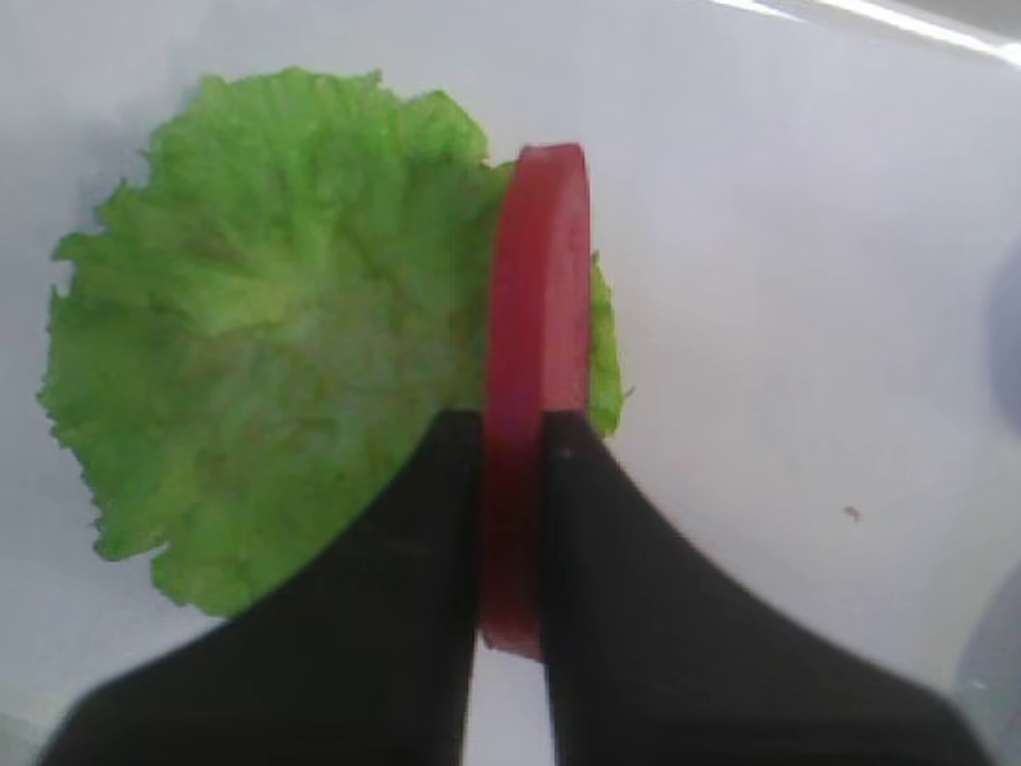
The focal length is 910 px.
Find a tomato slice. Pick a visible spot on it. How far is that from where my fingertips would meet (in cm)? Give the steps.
Where the fingertips would meet: at (510, 481), depth ≈ 12.2 cm
Tomato slice: at (536, 341), depth ≈ 11.2 cm
Forward = object depth − fingertip depth = 11.2 − 12.2 = -1.0 cm
Right of the fingertips ≈ 0.3 cm
Down from the fingertips ≈ -1.9 cm
Straight-line distance = √(forward² + right² + down²) = √((-1.0)² + 0.3² + (-1.9)²) = 2.2 cm
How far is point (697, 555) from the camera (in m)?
0.081
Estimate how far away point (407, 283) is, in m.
0.214
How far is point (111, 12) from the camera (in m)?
0.207
